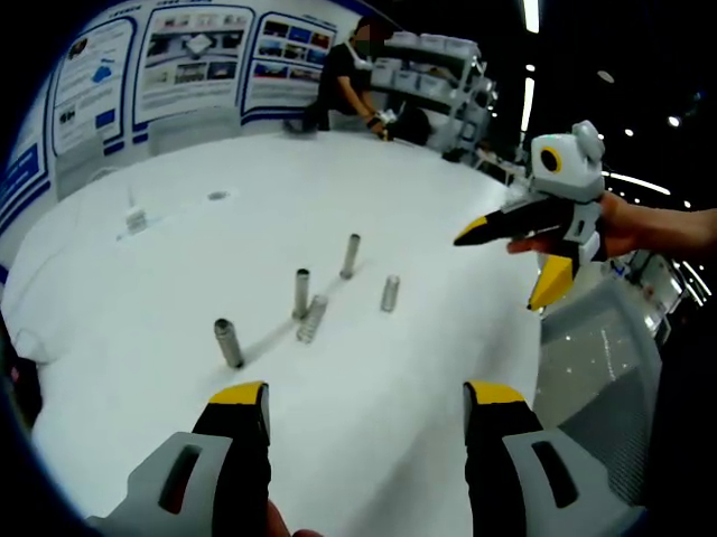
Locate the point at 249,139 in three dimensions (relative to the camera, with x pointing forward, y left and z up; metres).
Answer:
(0.792, 0.469, 0.562)

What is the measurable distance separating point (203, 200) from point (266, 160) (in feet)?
0.957

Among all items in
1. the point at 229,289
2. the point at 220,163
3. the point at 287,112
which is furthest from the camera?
the point at 287,112

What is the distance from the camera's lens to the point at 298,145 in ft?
2.555

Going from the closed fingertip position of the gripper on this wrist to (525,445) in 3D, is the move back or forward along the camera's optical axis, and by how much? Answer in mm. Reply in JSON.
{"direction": "back", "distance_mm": 68}

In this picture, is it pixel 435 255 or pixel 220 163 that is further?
pixel 220 163

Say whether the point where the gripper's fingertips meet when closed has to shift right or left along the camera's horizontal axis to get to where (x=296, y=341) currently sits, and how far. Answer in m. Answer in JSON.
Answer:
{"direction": "left", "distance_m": 0.064}

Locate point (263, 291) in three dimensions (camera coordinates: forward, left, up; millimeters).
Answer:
(243, 107, -19)

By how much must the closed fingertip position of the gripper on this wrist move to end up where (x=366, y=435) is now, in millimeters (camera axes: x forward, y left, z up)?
(39, 0, -68)

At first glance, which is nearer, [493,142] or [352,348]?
[352,348]

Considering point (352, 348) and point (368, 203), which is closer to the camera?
point (352, 348)

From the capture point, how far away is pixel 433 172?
2.909 ft

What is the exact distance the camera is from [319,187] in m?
0.490

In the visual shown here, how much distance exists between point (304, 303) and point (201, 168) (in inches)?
21.87

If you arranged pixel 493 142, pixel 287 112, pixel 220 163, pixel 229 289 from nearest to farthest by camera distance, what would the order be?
pixel 229 289
pixel 220 163
pixel 287 112
pixel 493 142

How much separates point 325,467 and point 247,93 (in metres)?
2.415

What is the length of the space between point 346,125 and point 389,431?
5.339 feet

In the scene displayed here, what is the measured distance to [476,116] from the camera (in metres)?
2.448

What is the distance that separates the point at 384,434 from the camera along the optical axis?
0.518 ft

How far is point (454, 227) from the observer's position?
1.611ft

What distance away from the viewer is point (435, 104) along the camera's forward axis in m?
1.905

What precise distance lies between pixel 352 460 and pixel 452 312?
0.210 m

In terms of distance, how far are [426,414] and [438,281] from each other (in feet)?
0.637

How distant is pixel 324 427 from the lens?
153 millimetres

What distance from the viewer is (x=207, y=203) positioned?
0.355 m

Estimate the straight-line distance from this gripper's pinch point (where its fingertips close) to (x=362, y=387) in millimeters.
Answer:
82

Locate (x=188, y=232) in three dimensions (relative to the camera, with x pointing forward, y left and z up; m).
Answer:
(0.284, 0.260, 0.063)
